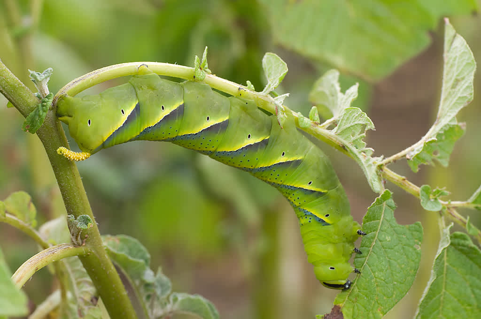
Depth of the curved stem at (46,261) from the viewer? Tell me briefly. Roughly 0.18m from the viewpoint.
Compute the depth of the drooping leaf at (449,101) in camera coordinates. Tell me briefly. The depth is 0.22m.
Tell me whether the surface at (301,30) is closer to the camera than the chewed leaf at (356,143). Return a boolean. False
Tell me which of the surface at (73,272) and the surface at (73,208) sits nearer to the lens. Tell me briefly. The surface at (73,208), by the look of it.
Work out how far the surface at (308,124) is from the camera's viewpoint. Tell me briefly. The camera is 0.20m from the surface at (308,124).
